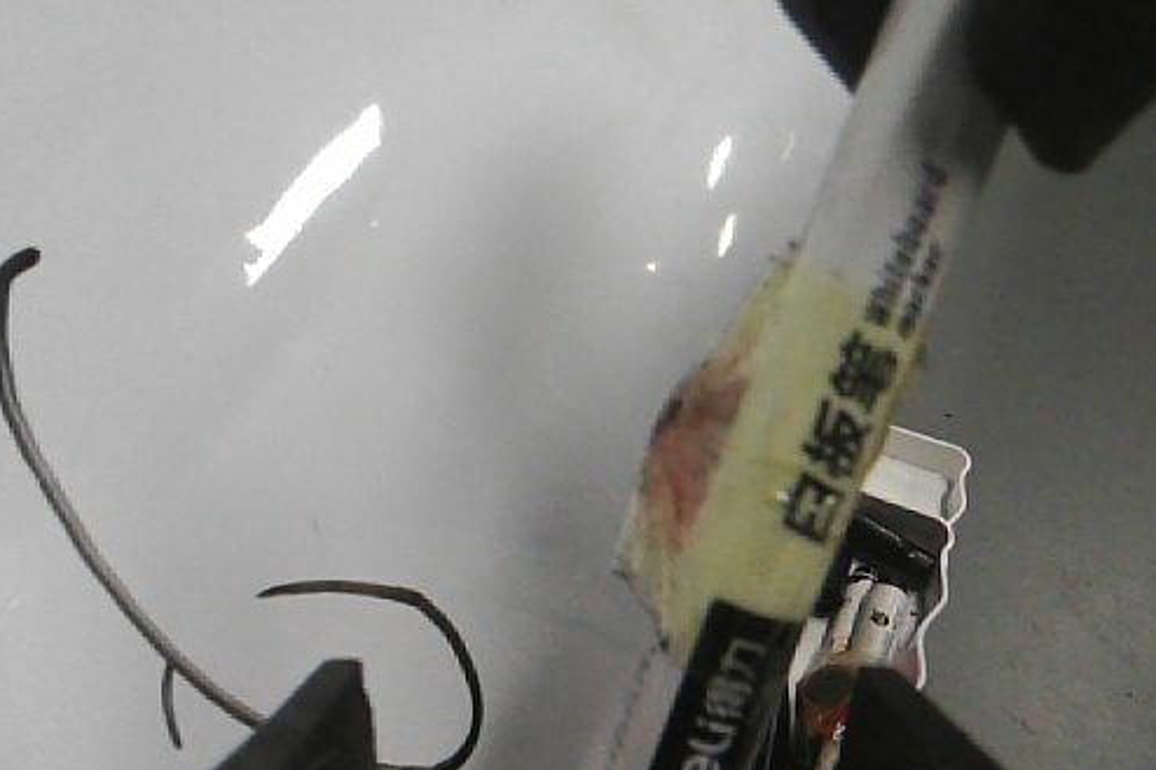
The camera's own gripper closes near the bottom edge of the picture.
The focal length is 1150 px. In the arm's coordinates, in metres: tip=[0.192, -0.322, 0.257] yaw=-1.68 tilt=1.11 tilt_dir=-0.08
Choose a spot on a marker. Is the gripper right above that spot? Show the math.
Marker: at (794, 490)
Spot straight below the gripper: (604, 764)
Gap right in the image: about 0.018 m
Gap up in the image: about 0.013 m
Image right, in the arm's axes = (cos(yaw), sin(yaw)) = (cos(-1.68), sin(-1.68)) = (-0.109, -0.994)
Image up, in the arm's axes = (-sin(yaw), cos(yaw)) = (0.994, -0.109)
Move = gap right * image right + gap up * image up = 0.018 * (-0.109, -0.994) + 0.013 * (0.994, -0.109) = (0.011, -0.019) m
New position = tip + move = (0.192, -0.322) + (0.011, -0.019) = (0.203, -0.341) m
Distance to move = sqrt(0.011^2 + (-0.019)^2) = 0.022 m
Lined up (within 0.02 m)? 0.022 >= 0.02, so no
